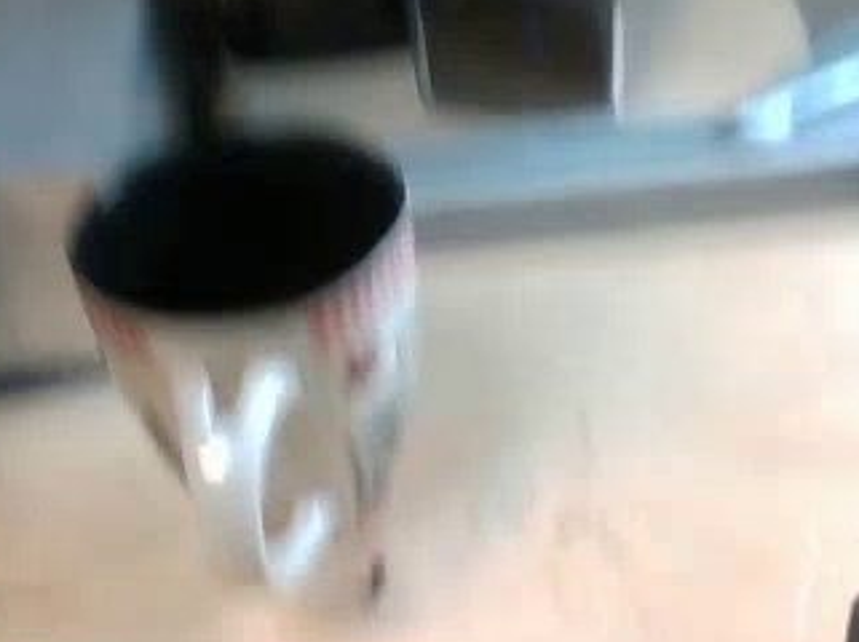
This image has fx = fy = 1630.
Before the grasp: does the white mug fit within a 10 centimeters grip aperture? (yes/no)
yes

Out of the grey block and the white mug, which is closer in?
the white mug

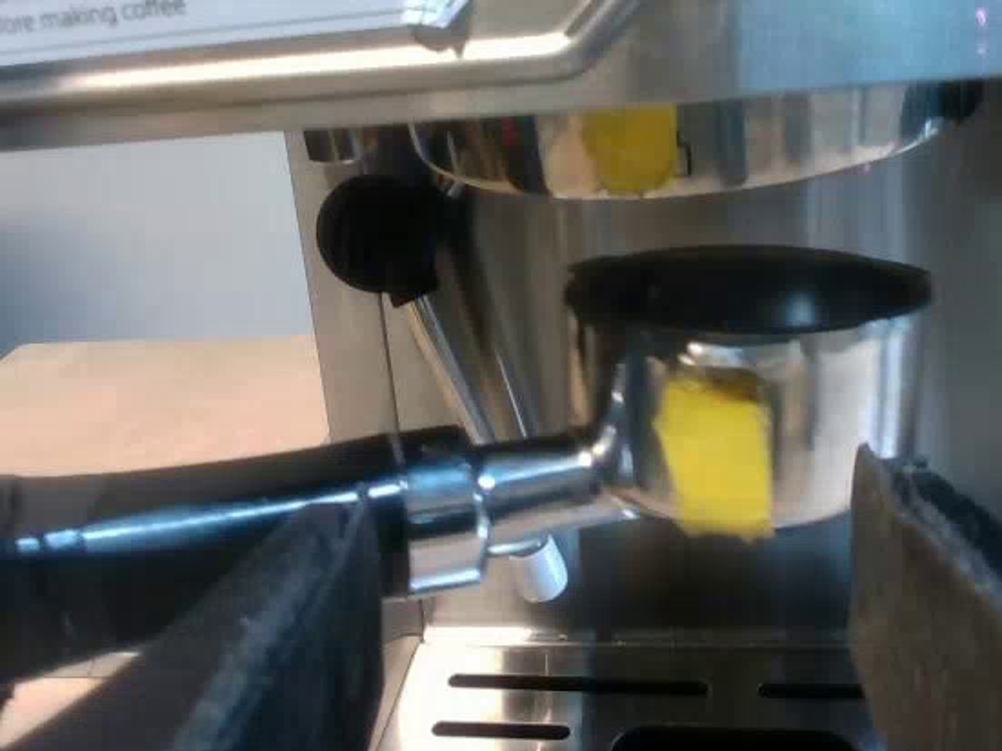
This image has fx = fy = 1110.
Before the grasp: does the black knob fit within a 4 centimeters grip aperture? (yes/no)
yes

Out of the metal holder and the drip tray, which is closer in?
the metal holder

